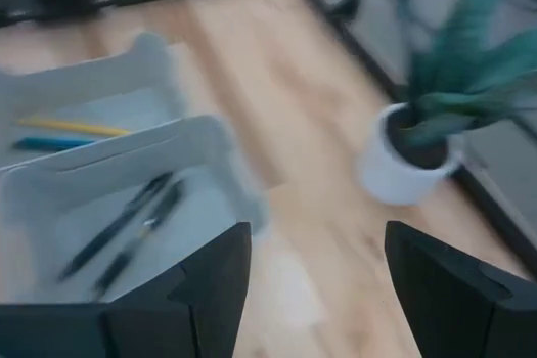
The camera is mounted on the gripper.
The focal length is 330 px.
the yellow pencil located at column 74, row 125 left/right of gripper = left
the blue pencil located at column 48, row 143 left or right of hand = left
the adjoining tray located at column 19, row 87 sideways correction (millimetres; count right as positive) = -299
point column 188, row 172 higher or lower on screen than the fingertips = higher
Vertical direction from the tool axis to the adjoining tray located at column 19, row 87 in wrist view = up
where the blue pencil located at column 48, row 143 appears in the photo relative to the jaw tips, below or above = above
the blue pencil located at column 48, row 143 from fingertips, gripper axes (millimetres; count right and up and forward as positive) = [-277, -39, 261]
